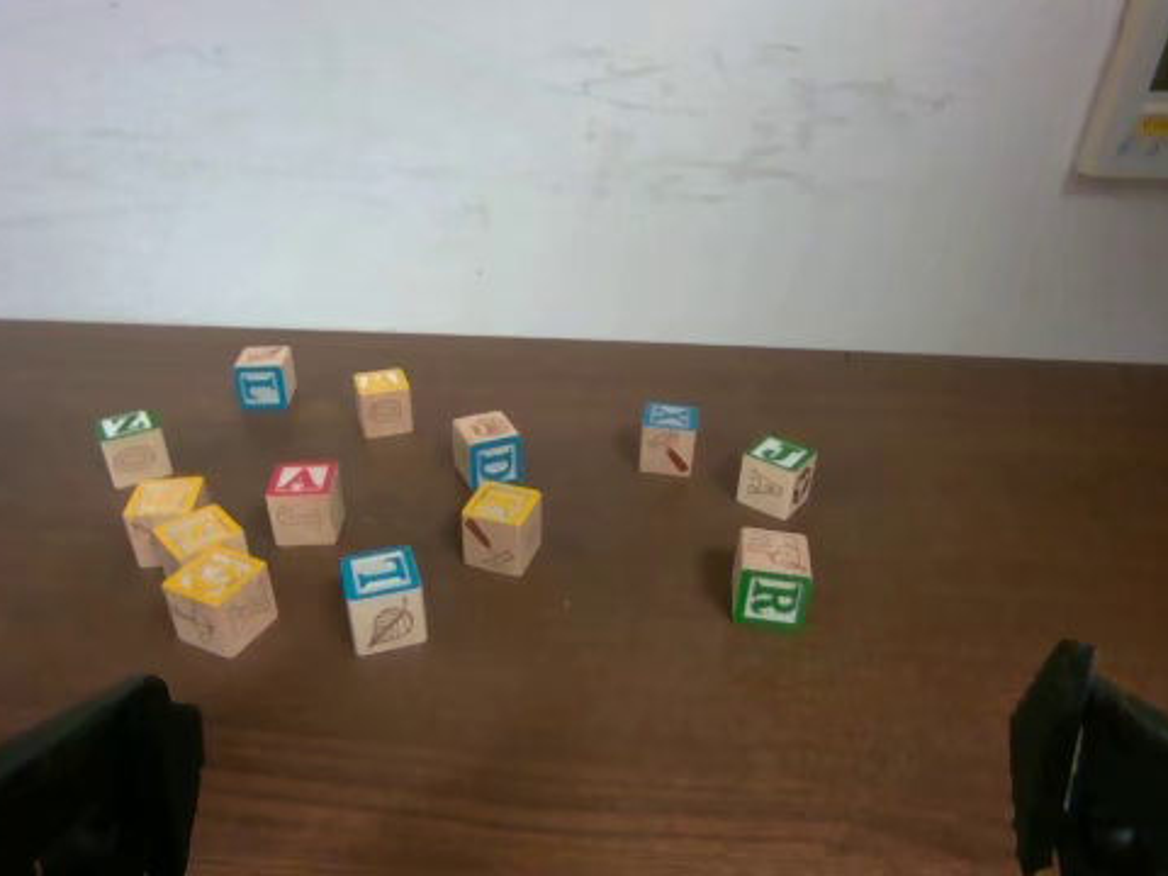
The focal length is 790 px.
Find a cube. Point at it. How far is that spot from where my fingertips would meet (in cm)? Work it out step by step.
Where the fingertips would meet: at (563, 725), depth ≈ 9.5 cm
Cube: at (380, 573), depth ≈ 32.9 cm
Forward = object depth - fingertip depth = 32.9 - 9.5 = 23.4 cm
Right of the fingertips ≈ -7.6 cm
Down from the fingertips ≈ 2.2 cm
Straight-line distance = √(forward² + right² + down²) = √(23.4² + (-7.6)² + 2.2²) = 24.7 cm
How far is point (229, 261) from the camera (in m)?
0.607
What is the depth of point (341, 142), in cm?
55.8
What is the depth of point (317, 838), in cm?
26.0
